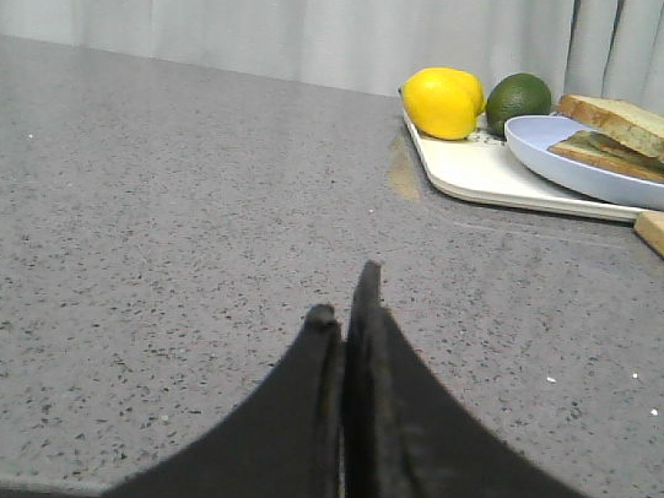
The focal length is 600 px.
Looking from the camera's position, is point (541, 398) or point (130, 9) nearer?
point (541, 398)

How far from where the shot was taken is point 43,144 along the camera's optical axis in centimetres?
44.0

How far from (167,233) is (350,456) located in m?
0.27

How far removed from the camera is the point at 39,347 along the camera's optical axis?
0.24 meters

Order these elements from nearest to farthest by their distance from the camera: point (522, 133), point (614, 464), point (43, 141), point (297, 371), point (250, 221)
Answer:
point (297, 371) < point (614, 464) < point (250, 221) < point (43, 141) < point (522, 133)

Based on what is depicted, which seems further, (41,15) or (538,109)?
(41,15)

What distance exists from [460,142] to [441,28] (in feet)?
0.70

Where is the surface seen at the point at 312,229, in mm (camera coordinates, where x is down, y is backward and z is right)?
(-12, -371, -12)

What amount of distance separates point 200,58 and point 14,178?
419 mm

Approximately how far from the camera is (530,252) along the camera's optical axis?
0.39 m

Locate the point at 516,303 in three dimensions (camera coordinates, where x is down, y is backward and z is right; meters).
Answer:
(0.030, -0.326, 0.100)

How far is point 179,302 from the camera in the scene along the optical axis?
285 mm

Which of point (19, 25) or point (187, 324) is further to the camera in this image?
point (19, 25)

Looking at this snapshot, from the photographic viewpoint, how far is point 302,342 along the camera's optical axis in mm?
104

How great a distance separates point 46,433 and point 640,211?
1.349 ft

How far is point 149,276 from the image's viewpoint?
300 millimetres

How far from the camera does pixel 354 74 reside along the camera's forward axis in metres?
0.76

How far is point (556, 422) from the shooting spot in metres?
0.24

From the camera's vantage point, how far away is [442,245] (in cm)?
37.7

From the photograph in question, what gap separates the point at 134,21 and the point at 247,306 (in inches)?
22.46

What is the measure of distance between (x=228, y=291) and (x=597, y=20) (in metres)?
0.64

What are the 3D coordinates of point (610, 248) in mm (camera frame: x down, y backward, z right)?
(0, -412, 193)

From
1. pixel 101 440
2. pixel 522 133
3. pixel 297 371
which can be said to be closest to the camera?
pixel 297 371
